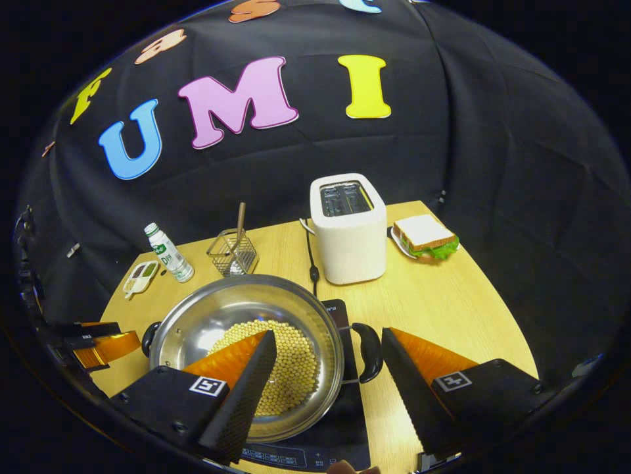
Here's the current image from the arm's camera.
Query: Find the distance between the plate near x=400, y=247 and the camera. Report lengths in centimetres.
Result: 44.2 centimetres.
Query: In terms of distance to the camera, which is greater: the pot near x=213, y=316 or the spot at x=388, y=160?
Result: The spot at x=388, y=160.
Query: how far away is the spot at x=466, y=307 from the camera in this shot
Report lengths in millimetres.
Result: 289 millimetres.
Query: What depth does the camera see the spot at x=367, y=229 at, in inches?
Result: 12.7 inches.
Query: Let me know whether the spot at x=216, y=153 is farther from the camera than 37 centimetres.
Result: Yes.
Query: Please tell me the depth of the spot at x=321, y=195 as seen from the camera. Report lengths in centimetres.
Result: 42.4 centimetres.
